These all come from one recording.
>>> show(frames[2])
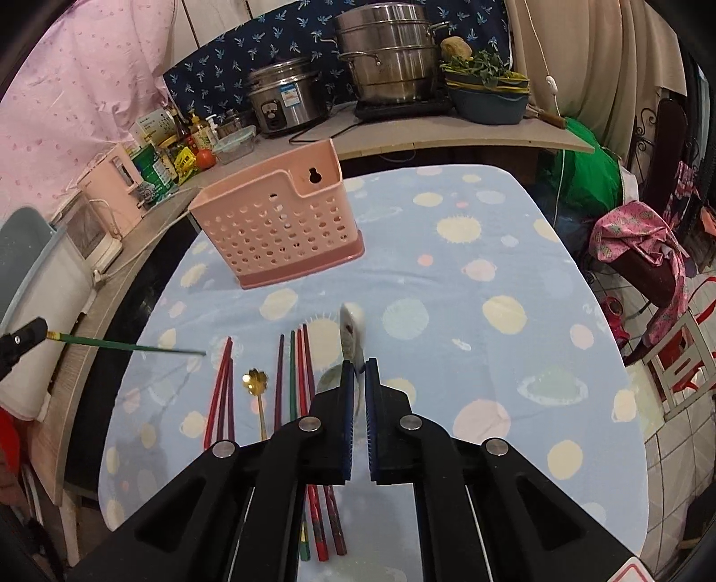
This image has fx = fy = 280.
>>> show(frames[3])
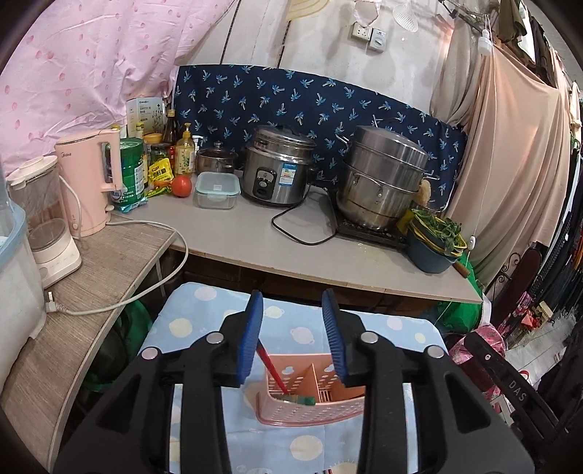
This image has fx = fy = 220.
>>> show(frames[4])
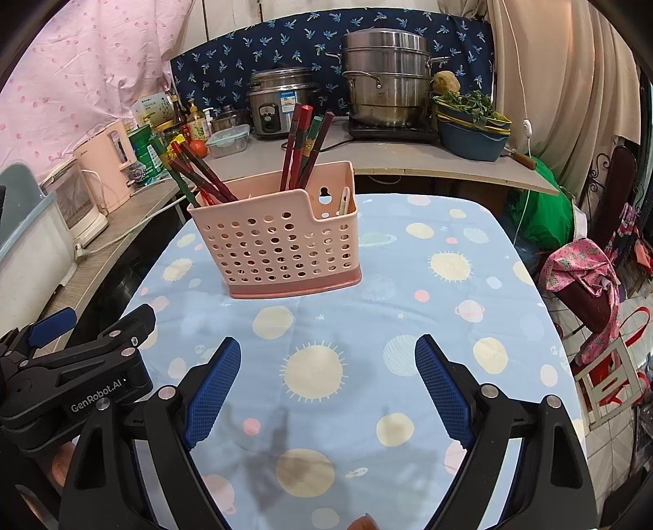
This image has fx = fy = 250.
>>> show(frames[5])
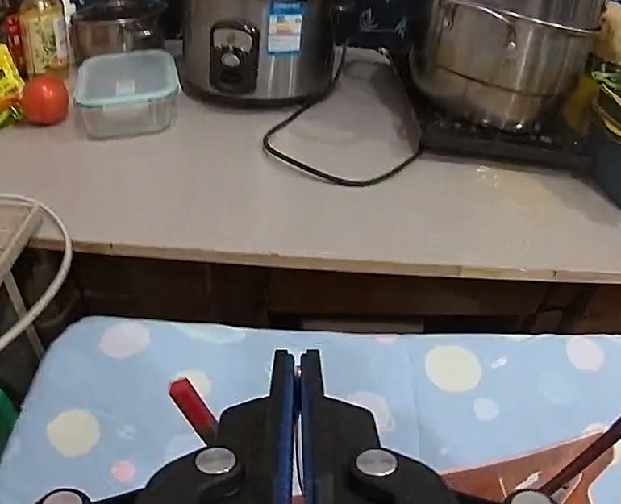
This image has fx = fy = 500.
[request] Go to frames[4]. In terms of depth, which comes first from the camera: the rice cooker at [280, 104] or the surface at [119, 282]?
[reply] surface at [119, 282]
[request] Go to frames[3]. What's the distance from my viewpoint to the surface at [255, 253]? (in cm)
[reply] 55.6
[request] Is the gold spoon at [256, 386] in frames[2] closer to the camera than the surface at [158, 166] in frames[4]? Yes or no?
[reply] yes
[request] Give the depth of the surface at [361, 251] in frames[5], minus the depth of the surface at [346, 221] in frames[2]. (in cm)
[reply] 17.7
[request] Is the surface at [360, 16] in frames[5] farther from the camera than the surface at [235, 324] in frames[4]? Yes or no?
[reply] yes
